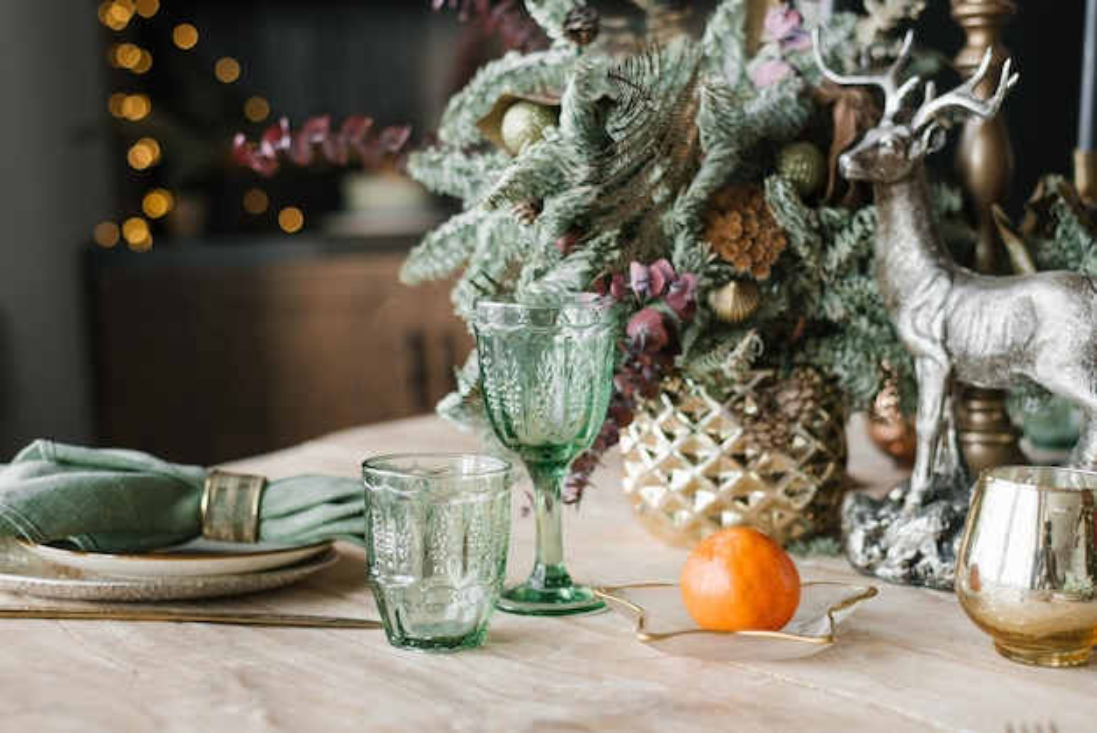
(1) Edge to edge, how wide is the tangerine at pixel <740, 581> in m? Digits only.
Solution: 0.058
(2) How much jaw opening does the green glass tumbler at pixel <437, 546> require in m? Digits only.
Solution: 0.068
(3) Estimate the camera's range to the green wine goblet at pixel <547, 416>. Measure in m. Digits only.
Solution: 1.048
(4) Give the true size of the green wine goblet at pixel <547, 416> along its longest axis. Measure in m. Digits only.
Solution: 0.162
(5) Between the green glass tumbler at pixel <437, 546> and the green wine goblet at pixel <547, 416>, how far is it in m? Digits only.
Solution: 0.109
